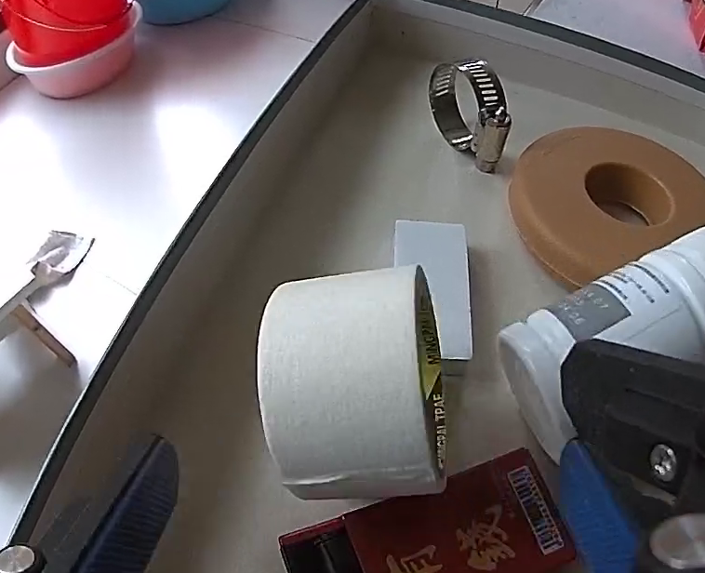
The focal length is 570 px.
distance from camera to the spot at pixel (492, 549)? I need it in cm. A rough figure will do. 12 cm
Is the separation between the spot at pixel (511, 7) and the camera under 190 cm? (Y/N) Y
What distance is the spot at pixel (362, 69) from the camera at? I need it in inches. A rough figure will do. 10 in
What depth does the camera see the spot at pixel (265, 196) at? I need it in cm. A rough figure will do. 19 cm
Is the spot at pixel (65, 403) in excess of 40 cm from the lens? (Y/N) Y
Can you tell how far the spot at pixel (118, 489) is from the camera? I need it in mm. 87 mm
